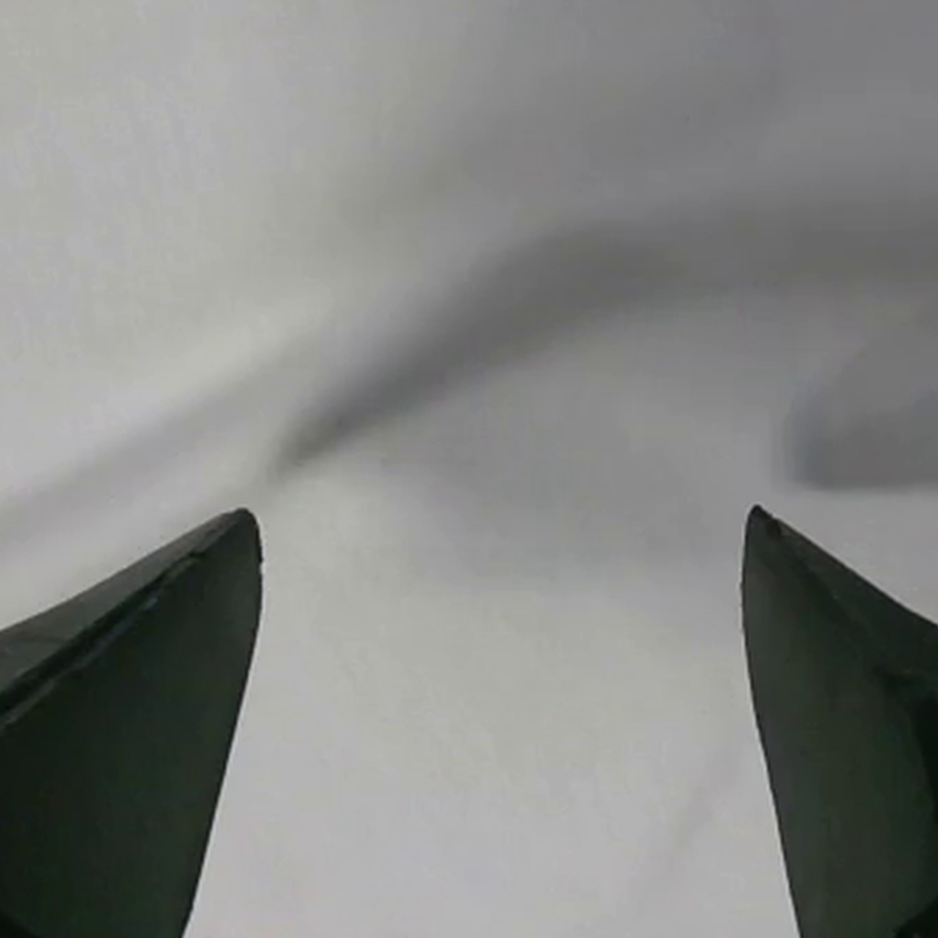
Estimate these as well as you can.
<question>How far does the white cloth at x=478, y=166 sit from the gripper fingertips?</question>
<answer>About 51 mm</answer>
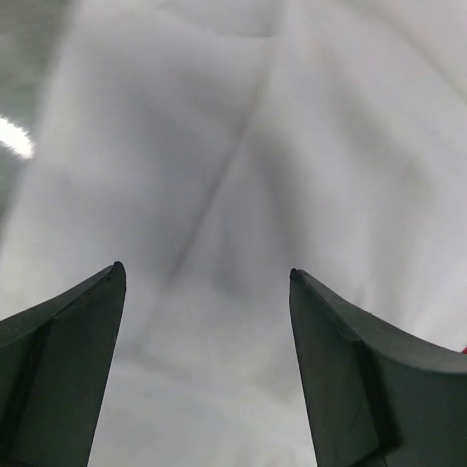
<question>How far does the white t-shirt at x=237, y=136 sit from the gripper fingertips?</question>
<answer>About 63 mm</answer>
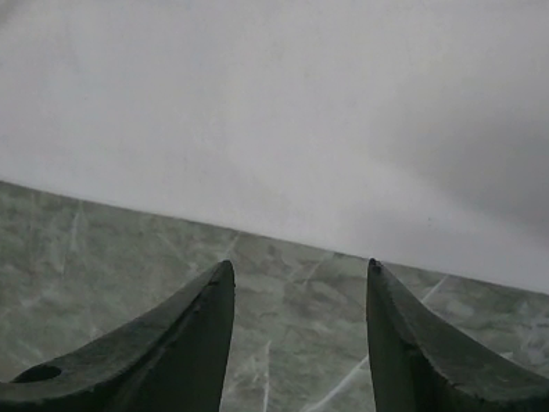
<question>How far does the white cloth at x=510, y=107 sit from the gripper fingertips?</question>
<answer>About 86 mm</answer>
